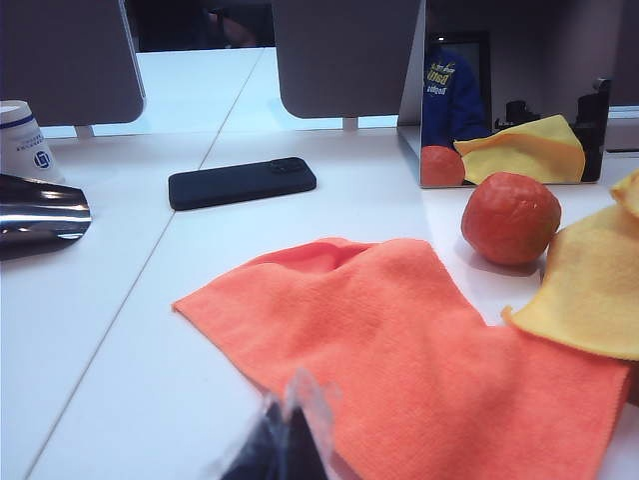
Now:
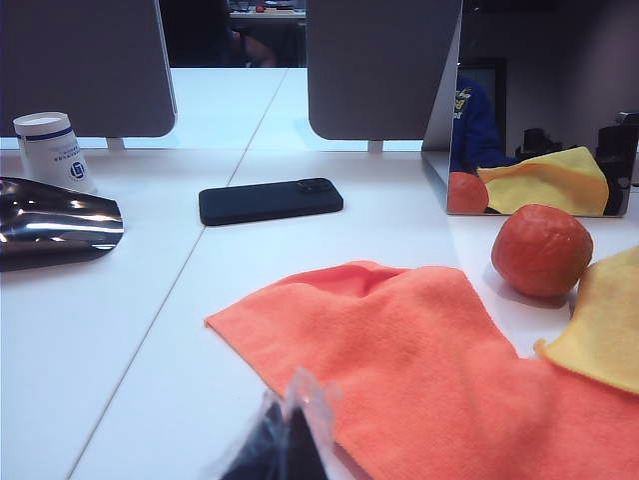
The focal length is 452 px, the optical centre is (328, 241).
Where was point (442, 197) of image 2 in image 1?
[417, 171]
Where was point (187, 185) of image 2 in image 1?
[156, 170]
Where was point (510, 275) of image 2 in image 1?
[479, 245]
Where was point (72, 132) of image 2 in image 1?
[34, 120]
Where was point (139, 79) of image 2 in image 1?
[103, 63]
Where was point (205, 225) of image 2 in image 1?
[174, 210]
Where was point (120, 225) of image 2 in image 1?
[87, 214]
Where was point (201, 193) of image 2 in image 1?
[170, 177]
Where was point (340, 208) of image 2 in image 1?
[314, 187]
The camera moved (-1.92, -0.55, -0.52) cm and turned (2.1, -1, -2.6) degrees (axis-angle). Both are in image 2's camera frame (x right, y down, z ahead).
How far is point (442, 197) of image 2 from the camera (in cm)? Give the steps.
Same point in image 1: (417, 171)
Lens distortion: small
With the camera's turn undone = (417, 171) rotated by (-2.1, 1, 2.6) degrees = (427, 192)
Disparity in x = 427 - 442 = -15 px
Pixels from centre = 427 - 328 = 99 px
Depth = (focal length · move right - pixels from centre · move ahead) / disparity = (452 · (-1.92) - 99 · (-0.52)) / (-15) = (-867.84 - (-51.48)) / (-15) = -816.36 / (-15) = 54.4 cm
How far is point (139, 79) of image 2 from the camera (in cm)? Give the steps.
Same point in image 1: (103, 63)
Lens distortion: small
With the camera's turn undone = (103, 63) rotated by (-2.1, 1, 2.6) degrees = (124, 74)
Disparity in x = 124 - 139 = -15 px
Pixels from centre = 124 - 328 = -204 px
Depth = (focal length · move right - pixels from centre · move ahead) / disparity = (452 · (-1.92) - (-204) · (-0.52)) / (-15) = (-867.84 - 106.08) / (-15) = -973.92 / (-15) = 64.9 cm
